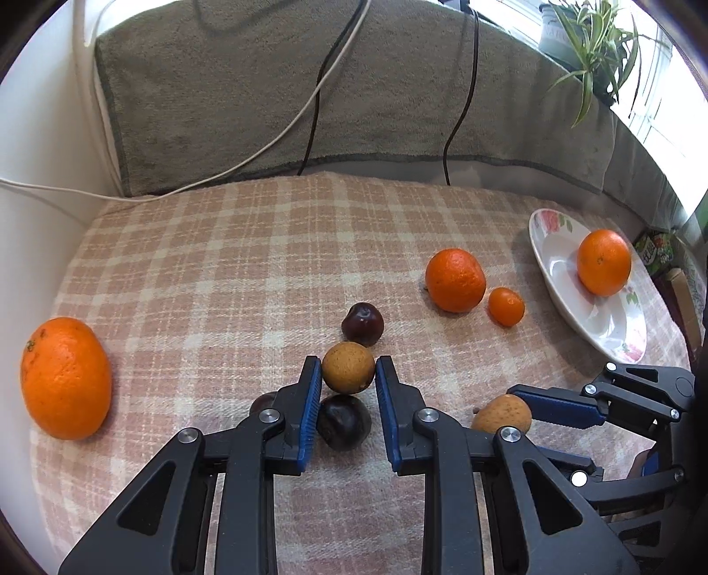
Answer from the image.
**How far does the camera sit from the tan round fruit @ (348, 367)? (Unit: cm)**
Around 11.6 cm.

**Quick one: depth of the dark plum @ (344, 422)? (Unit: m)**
Around 0.110 m.

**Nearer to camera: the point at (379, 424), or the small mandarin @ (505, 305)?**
The point at (379, 424).

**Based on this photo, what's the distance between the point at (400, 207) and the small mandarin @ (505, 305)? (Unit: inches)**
Around 5.0 in.

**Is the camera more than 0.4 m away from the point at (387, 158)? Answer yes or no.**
No.

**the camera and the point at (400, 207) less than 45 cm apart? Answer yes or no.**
Yes.

